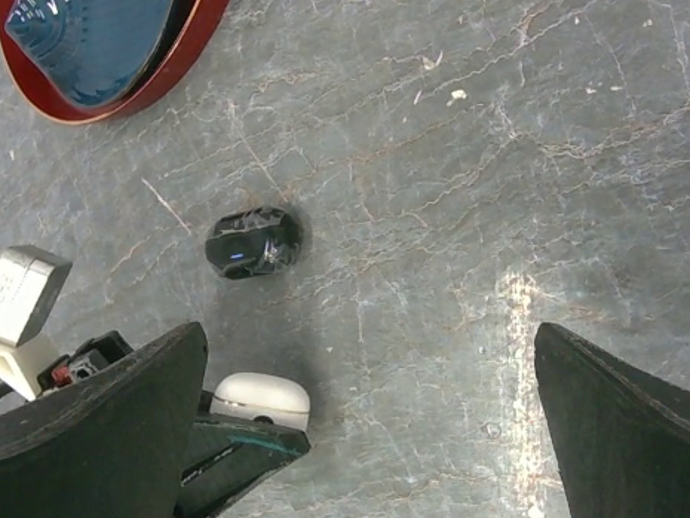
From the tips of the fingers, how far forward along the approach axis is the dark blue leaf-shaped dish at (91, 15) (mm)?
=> Around 334 mm to go.
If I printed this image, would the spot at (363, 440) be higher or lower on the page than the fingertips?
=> In the image, the spot at (363, 440) appears lower than the fingertips.
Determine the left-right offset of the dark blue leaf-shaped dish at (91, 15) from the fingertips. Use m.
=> 0.209 m to the left, approximately.
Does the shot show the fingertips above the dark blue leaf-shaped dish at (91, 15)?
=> No.
